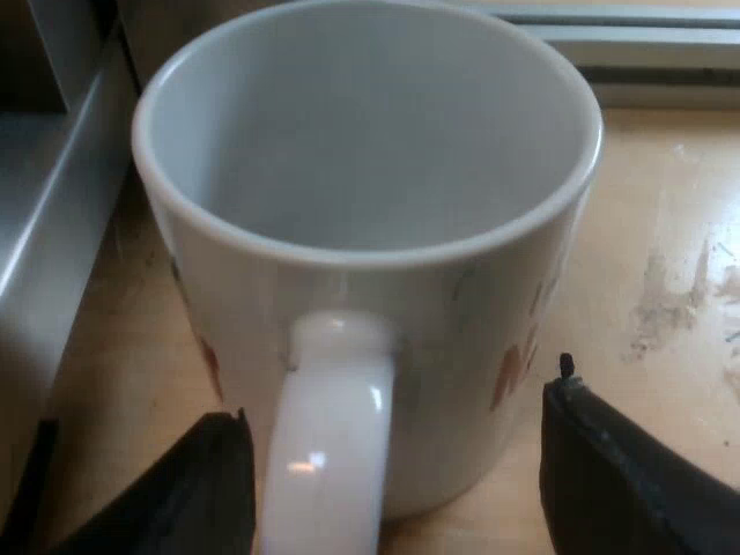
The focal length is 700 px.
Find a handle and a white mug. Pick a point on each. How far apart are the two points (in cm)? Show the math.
Handle: at (322, 503), depth ≈ 9.3 cm
White mug: at (365, 170), depth ≈ 18.1 cm
Difference across the image ≈ 5.9 cm
Depth difference = 18.1 - 9.3 = 8.8 cm
Total distance = sqrt(difference across the image^2 + depth difference^2) = sqrt(5.9^2 + 8.8^2) = 10.6 cm
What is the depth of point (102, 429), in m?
0.188
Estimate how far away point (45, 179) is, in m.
0.175
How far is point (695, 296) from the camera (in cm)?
22.4
